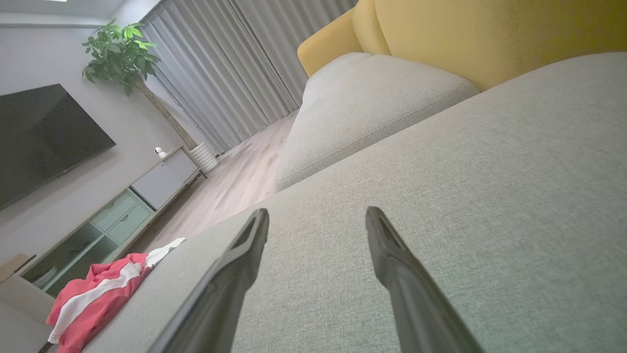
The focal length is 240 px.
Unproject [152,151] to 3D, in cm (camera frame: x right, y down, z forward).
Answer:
(-196.7, -54.3, 289.8)

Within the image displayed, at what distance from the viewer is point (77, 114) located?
7.222 feet

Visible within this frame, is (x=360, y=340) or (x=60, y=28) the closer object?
(x=360, y=340)

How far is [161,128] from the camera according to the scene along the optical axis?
3172 mm

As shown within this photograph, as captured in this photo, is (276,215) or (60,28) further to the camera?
(60,28)

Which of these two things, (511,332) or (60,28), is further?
(60,28)

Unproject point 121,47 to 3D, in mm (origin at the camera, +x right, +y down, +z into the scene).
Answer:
(-2112, -1634, 2548)

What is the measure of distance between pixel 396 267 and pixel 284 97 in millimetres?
3834

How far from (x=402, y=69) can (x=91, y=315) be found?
98.6 centimetres

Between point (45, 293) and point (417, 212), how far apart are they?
2.198 meters

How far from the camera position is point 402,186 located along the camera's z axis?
10.65 inches

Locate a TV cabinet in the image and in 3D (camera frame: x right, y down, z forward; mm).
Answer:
[117,210], at (-1637, 118, 1969)

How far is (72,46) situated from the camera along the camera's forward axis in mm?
2481

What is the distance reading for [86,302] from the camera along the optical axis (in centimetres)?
41.4

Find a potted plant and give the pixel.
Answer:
(122, 54)

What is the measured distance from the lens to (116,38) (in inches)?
100.73

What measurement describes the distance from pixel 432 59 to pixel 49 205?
9.043 ft

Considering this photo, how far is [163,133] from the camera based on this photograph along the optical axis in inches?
124.95

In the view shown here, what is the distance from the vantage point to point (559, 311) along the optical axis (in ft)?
0.413
